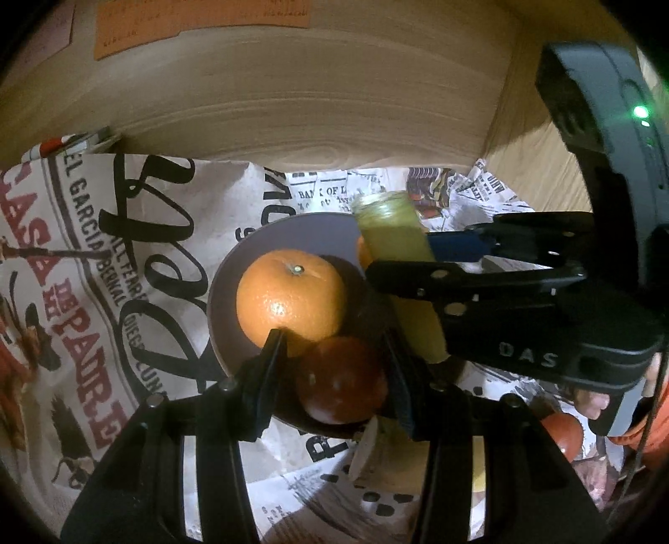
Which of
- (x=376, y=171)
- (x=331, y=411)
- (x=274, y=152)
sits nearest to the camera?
(x=331, y=411)

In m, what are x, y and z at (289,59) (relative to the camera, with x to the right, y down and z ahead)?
(-0.042, -0.196, 0.178)

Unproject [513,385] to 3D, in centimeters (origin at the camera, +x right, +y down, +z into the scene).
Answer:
(14.6, 9.4, 15.6)

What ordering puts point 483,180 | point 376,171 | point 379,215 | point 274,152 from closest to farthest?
1. point 379,215
2. point 274,152
3. point 376,171
4. point 483,180

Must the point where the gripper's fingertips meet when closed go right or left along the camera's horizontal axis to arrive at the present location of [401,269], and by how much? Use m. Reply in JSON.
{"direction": "right", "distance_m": 0.032}

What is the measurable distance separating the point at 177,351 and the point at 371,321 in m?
0.141

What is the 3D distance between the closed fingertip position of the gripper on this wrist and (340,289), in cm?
2.8

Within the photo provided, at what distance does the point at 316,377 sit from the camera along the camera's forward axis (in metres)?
0.106

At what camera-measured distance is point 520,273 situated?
0.079 m

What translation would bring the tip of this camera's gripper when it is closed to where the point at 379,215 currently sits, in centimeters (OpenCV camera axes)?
(2.4, -6.3, 0.1)

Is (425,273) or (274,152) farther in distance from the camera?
(274,152)

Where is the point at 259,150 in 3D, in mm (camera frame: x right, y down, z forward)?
(-78, -123, 239)

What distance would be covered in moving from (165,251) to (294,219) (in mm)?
120

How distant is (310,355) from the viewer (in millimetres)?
117

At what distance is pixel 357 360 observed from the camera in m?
0.111

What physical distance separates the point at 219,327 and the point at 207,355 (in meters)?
0.024

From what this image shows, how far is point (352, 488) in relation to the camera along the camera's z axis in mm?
107

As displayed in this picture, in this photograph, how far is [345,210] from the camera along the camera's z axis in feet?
0.968

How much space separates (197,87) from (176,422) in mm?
247

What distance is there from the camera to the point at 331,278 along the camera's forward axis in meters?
0.143

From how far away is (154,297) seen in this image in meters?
0.172

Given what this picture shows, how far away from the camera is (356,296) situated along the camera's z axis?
0.650 ft

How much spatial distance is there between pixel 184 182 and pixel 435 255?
184 mm

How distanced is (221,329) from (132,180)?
0.116 meters

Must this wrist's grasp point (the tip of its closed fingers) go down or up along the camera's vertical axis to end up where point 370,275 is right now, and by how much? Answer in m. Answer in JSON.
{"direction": "up", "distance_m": 0.032}

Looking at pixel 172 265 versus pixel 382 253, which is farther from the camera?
pixel 172 265

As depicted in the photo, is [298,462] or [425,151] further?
[425,151]
